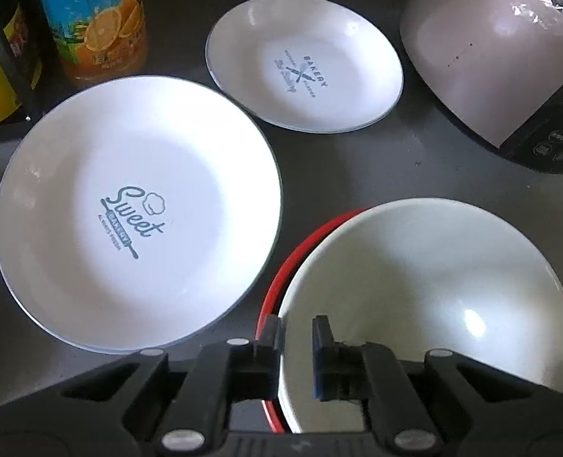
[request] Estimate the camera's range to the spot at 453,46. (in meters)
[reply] Roughly 0.291 meters.
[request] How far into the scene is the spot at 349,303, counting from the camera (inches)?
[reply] Approximately 7.9 inches.
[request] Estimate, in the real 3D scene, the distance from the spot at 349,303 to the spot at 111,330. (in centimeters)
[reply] It comes to 14.7 centimeters.
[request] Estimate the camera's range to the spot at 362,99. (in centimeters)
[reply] Close to 33.8 centimeters.
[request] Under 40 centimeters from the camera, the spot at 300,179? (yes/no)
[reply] yes
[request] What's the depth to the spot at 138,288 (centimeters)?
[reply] It's about 25.6 centimeters away.
